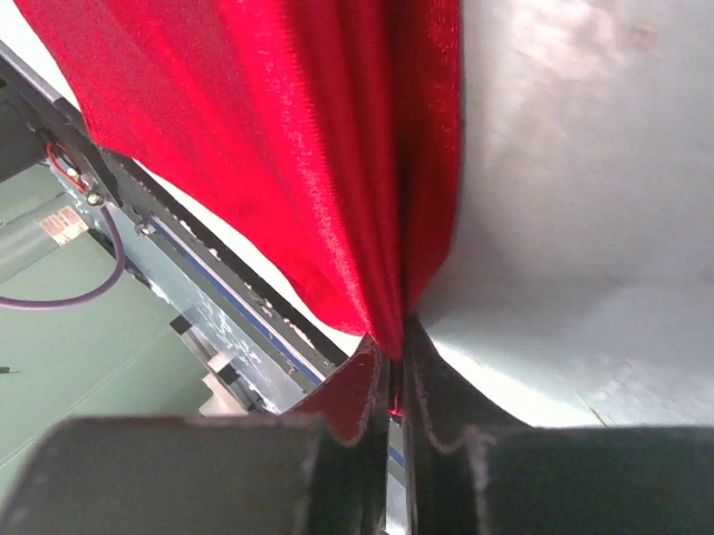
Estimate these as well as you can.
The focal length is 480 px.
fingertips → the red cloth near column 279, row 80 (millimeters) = 87
